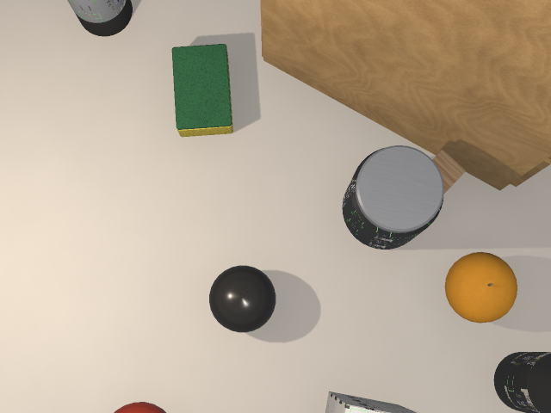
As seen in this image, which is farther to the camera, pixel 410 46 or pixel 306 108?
pixel 306 108

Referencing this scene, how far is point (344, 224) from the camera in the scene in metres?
0.904

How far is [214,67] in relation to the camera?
89.2cm

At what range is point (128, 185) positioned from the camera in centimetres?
91.0

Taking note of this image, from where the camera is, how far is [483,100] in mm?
713

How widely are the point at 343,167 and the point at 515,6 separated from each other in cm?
38.5

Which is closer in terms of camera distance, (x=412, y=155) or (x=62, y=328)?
(x=412, y=155)

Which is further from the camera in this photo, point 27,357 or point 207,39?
point 207,39

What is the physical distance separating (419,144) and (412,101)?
0.115 m

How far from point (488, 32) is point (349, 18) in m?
0.142

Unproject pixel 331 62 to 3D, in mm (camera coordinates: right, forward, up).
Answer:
(53, 825, 138)

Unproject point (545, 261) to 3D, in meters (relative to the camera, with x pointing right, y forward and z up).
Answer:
(0.282, 0.899, -0.058)

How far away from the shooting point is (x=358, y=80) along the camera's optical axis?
830 millimetres

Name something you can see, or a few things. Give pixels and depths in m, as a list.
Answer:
- jar (393, 197): 0.784 m

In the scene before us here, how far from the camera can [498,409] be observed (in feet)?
2.869

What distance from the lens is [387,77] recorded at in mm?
782

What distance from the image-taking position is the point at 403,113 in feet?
2.783

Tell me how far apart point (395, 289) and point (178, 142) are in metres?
0.277
